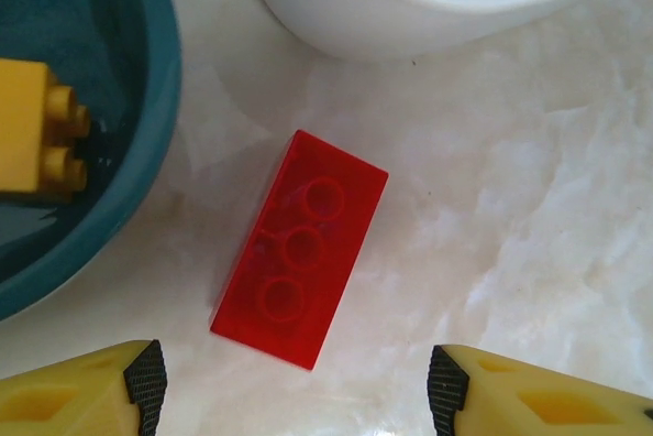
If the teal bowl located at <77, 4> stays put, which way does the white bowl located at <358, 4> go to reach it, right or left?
Left

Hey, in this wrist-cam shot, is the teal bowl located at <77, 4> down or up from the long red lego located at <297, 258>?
Up

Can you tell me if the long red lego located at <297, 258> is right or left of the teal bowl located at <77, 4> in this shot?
Right

